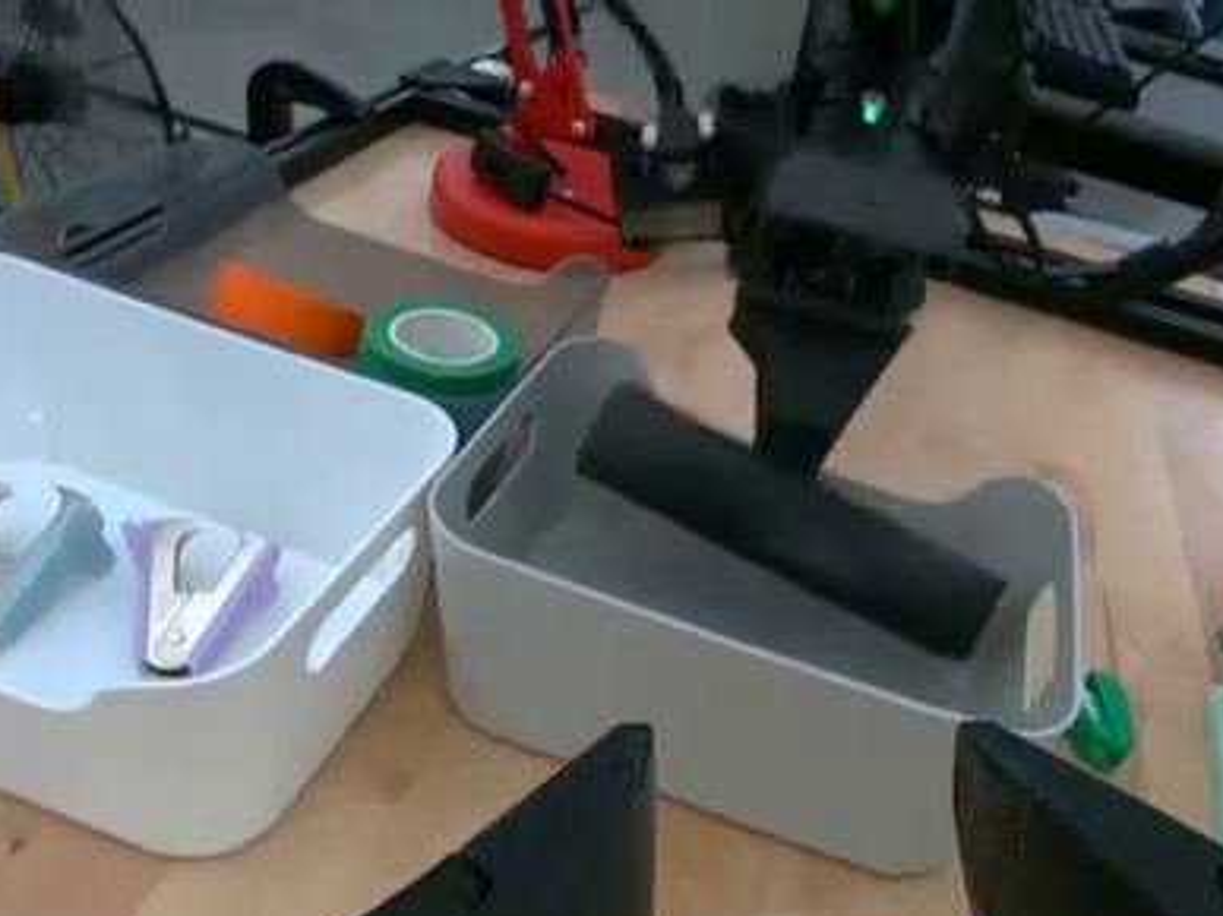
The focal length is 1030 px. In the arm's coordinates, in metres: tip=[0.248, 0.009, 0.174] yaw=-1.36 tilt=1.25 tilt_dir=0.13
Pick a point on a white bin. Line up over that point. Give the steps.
White bin: pixel (71, 601)
Spot straight below the gripper: below the image
Gap right in the image ~ -0.184 m
Gap up in the image ~ 0.181 m
Image right, in the arm's axes = (cos(yaw), sin(yaw)) = (cos(-1.36), sin(-1.36)) = (0.209, -0.978)
Image up, in the arm's axes = (-sin(yaw), cos(yaw)) = (0.978, 0.209)
Move = gap right * image right + gap up * image up = -0.184 * (0.209, -0.978) + 0.181 * (0.978, 0.209) = (0.139, 0.218) m
New position = tip + move = (0.248, 0.009) + (0.139, 0.218) = (0.387, 0.227) m
Distance to move = sqrt(0.139**2 + 0.218**2) = 0.259 m
Lined up to begin with (within 0.02 m)? 0.259 >= 0.02, so no
